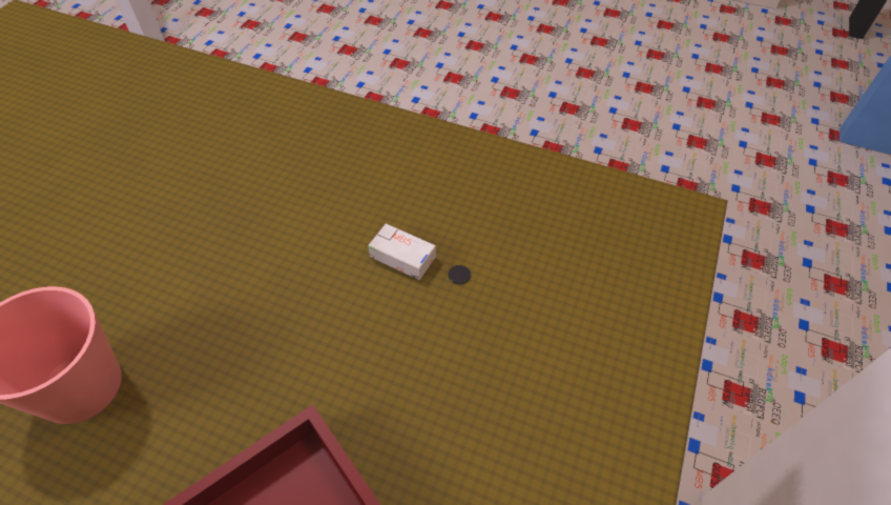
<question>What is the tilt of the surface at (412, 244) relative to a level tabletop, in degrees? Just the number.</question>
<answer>0</answer>
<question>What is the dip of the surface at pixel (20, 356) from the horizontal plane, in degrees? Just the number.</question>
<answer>80</answer>
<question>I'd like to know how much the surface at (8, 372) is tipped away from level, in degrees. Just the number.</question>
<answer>80</answer>
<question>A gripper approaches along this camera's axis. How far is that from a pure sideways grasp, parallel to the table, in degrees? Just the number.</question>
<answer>53</answer>
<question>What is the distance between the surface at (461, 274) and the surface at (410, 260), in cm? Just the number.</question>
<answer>4.9</answer>
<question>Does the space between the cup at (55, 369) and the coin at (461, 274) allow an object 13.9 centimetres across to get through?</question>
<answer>Yes</answer>
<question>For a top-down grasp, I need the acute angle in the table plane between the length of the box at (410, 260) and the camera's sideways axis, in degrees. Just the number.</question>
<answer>29</answer>
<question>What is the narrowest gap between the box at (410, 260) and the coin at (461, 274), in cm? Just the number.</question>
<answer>1.8</answer>
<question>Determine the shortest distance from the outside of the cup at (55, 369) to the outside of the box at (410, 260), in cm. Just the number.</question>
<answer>21.8</answer>
